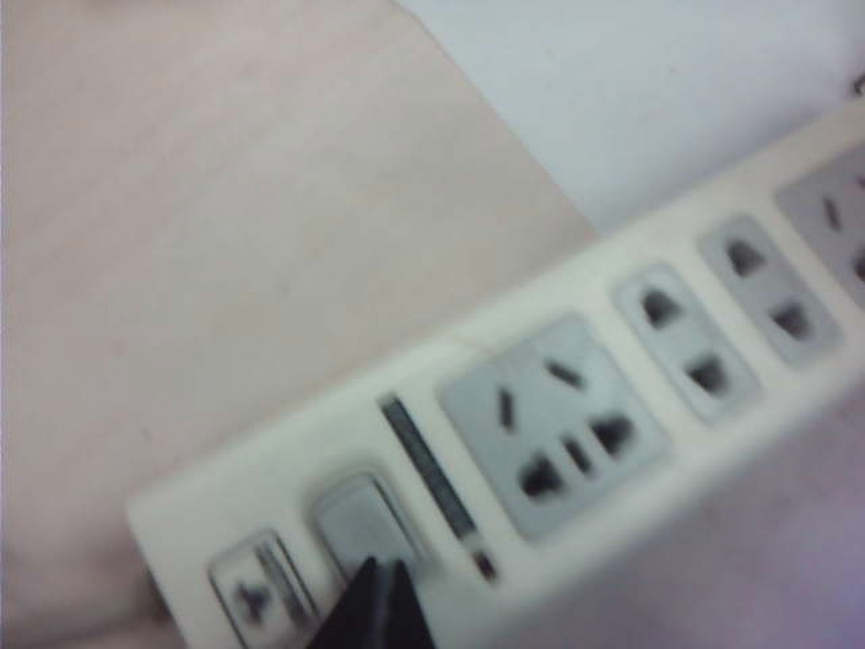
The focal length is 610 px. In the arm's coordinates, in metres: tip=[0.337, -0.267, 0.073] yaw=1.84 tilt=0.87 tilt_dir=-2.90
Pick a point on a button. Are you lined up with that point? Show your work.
Button: pixel (361, 522)
Spot straight below the gripper: (384, 571)
Gap right in the picture ≈ -0.004 m
Gap up in the picture ≈ 0.007 m
Picture right, in the arm's axes = (cos(yaw), sin(yaw)) = (cos(1.84), sin(1.84)) = (-0.266, 0.964)
Picture up, in the arm's axes = (-sin(yaw), cos(yaw)) = (-0.964, -0.266)
Move = gap right × picture right + gap up × picture up = -0.004 × (-0.266, 0.964) + 0.007 × (-0.964, -0.266) = (-0.006, -0.006) m
New position = tip + move = (0.337, -0.267) + (-0.006, -0.006) = (0.331, -0.273) m
Length of the move = √((-0.006)² + (-0.006)²) = 0.008 m
Lined up (within 0.02 m)? 0.008 < 0.02, so yes
